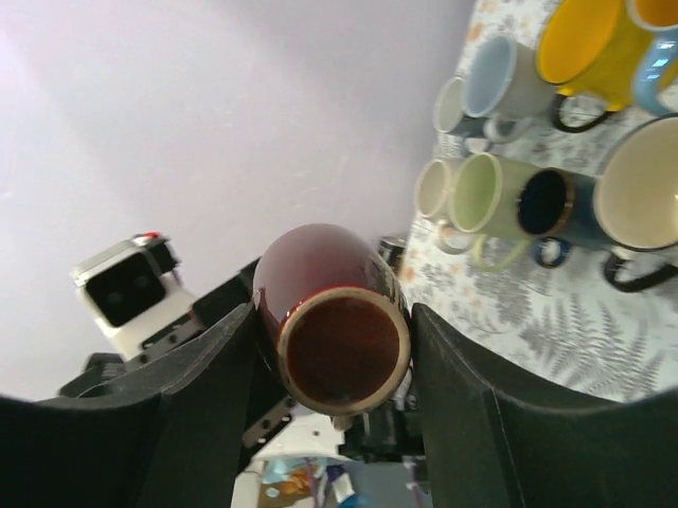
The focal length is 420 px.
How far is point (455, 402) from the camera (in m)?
0.088
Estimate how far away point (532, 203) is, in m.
0.383
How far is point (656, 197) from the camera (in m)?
0.308
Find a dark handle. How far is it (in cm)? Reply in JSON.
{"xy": [556, 106], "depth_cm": 36.6}
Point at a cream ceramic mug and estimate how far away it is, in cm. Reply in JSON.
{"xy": [434, 185], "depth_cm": 55.4}
